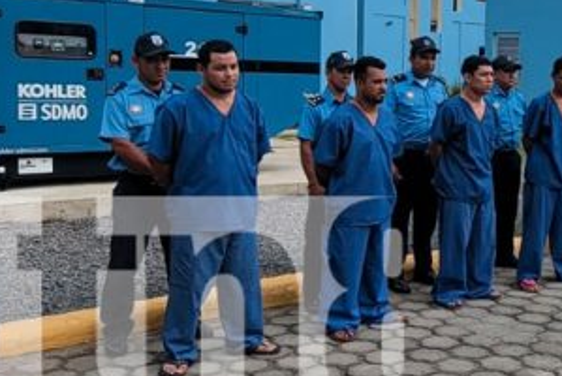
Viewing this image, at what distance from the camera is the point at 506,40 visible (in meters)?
18.9

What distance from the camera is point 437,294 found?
5653mm

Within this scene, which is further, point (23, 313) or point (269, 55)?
point (269, 55)

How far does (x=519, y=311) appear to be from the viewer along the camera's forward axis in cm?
545

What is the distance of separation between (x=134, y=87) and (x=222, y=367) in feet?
5.15

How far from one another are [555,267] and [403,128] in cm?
156

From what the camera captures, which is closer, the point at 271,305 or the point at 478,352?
the point at 478,352

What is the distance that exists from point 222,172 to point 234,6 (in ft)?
25.3

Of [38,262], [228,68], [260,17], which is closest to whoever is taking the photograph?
[228,68]

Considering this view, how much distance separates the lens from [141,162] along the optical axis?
4505 millimetres

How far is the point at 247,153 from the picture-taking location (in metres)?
4.45

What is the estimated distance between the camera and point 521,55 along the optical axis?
718 inches

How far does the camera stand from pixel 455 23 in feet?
96.5

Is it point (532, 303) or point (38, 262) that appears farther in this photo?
point (38, 262)

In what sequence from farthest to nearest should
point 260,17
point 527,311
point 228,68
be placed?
point 260,17, point 527,311, point 228,68

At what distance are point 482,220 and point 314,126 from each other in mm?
1284

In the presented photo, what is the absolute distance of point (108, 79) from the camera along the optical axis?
10820 millimetres

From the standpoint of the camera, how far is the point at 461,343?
4.85m

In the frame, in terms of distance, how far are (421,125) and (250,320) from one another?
2205 millimetres

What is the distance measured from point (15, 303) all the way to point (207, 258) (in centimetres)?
210

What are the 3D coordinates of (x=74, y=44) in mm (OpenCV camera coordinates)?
(-2450, -1739, 10645)

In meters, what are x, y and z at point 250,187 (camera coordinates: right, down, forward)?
(-0.15, -0.01, 4.42)

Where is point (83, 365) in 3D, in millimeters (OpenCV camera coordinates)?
(-1004, 917, 4646)
